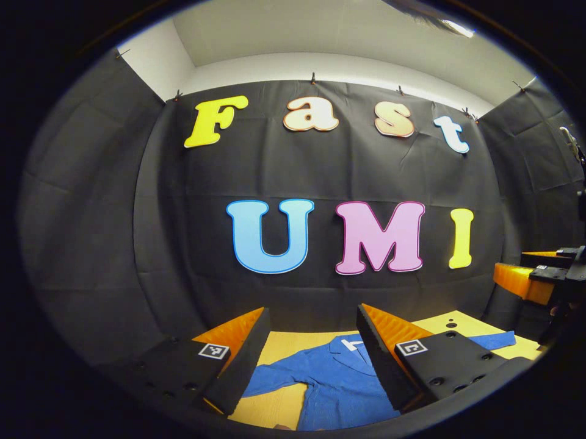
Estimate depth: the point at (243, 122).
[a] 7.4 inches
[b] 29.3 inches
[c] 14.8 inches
b
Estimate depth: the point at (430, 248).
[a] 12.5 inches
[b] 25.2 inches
b
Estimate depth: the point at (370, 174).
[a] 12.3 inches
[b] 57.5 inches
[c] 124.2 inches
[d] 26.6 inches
d
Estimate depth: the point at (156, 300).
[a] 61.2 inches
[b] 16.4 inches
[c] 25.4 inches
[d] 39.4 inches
c
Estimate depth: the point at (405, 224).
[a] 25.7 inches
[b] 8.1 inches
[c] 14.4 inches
a
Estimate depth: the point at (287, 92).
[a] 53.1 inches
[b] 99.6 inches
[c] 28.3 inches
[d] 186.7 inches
c
